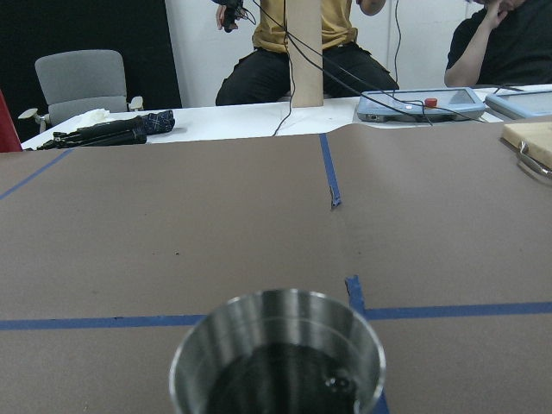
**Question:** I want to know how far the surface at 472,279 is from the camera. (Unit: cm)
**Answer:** 28.8

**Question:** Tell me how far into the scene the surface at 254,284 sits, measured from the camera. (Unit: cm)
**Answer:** 30.3

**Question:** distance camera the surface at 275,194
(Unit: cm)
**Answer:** 43.7

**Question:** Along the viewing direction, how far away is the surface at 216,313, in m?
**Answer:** 0.107

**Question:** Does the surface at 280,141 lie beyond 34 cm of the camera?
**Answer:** yes

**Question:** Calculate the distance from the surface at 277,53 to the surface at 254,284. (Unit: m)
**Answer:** 1.351

